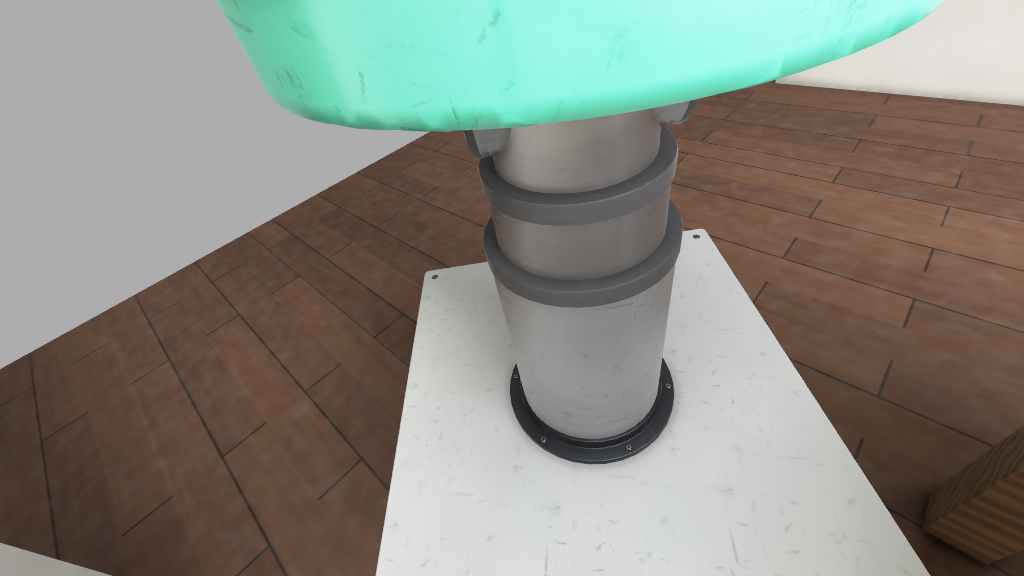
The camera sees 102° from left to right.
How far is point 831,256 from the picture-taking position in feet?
3.368

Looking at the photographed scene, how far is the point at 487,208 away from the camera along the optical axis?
1.440m

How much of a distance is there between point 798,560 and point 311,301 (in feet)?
4.026

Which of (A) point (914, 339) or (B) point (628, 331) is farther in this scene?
(A) point (914, 339)

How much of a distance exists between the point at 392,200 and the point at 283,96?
4.909ft

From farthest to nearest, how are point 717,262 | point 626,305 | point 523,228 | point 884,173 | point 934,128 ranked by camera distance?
point 934,128
point 884,173
point 717,262
point 626,305
point 523,228

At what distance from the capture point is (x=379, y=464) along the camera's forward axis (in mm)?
828

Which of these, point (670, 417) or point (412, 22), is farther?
point (670, 417)

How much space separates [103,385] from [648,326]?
1458 millimetres

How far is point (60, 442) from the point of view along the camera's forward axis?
1.002m

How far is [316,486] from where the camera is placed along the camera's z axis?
0.817 meters

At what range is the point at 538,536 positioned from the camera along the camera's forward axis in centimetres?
40.5

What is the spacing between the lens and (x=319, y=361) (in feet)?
3.458

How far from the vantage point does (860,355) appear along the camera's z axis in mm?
828

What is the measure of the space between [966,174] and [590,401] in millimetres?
1483

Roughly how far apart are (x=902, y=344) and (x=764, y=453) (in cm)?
66.1

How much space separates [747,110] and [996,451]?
1.473 meters

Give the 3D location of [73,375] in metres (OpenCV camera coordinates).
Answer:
(-1.231, 0.246, 1.168)

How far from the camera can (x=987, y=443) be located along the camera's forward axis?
0.682 m

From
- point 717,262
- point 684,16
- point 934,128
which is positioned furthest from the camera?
point 934,128

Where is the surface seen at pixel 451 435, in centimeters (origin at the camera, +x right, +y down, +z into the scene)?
(-7.2, 17.6, 49.7)

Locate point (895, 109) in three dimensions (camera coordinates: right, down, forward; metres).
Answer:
(1.354, -0.630, 1.469)

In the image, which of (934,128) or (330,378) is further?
(934,128)
